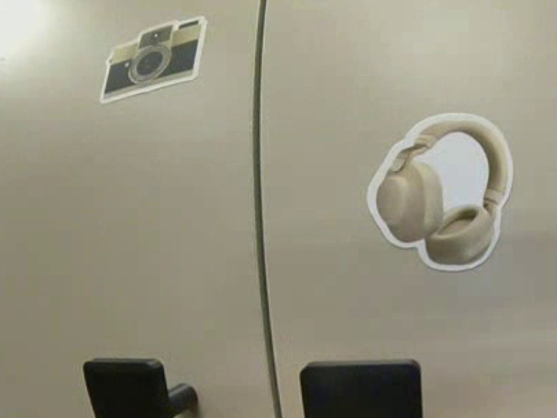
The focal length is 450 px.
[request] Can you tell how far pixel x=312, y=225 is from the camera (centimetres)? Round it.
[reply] 15 centimetres
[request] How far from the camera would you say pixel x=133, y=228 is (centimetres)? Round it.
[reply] 18 centimetres
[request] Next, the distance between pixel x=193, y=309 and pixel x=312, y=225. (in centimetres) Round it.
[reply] 6 centimetres
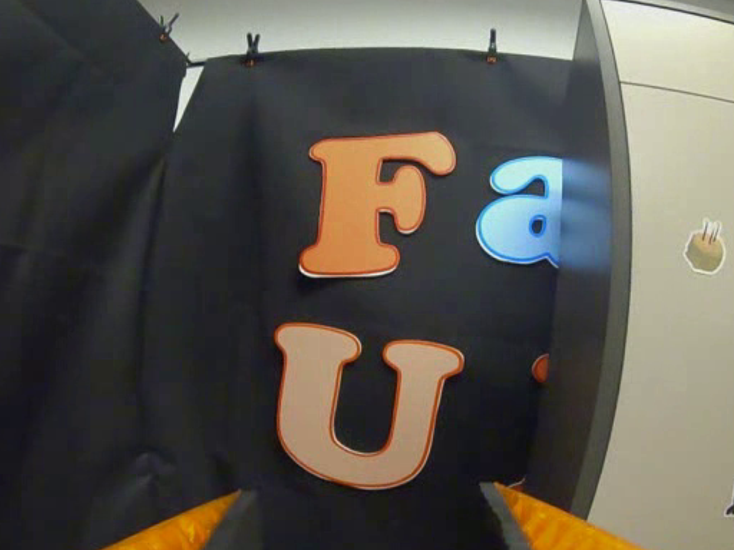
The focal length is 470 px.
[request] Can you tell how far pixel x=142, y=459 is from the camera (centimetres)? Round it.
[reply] 73 centimetres
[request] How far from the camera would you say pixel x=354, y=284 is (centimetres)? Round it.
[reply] 84 centimetres
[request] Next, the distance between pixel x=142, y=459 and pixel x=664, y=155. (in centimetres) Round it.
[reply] 95 centimetres
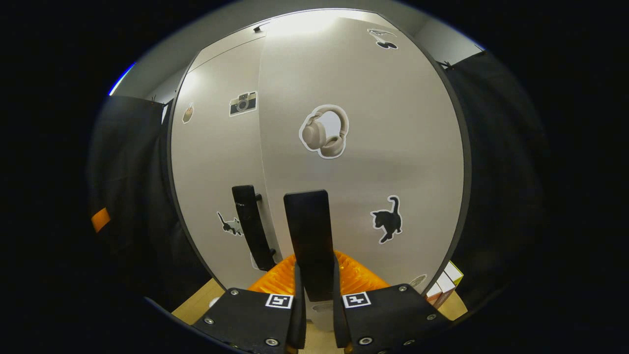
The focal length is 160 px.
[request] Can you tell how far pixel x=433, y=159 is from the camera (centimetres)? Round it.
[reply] 15 centimetres
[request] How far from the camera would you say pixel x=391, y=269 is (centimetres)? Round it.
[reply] 18 centimetres
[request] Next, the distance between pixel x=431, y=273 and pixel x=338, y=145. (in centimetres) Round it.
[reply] 30 centimetres
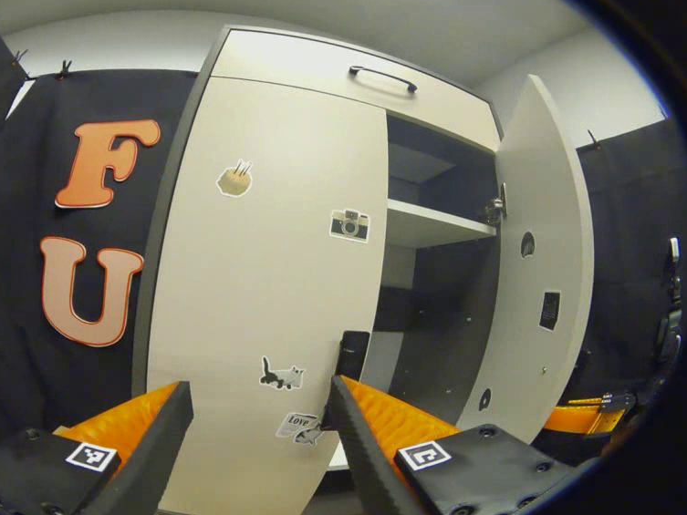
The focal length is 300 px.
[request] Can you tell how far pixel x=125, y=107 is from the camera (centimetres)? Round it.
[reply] 60 centimetres
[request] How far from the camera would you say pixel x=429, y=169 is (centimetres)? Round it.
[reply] 64 centimetres
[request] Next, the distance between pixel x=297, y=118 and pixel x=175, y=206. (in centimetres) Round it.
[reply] 20 centimetres
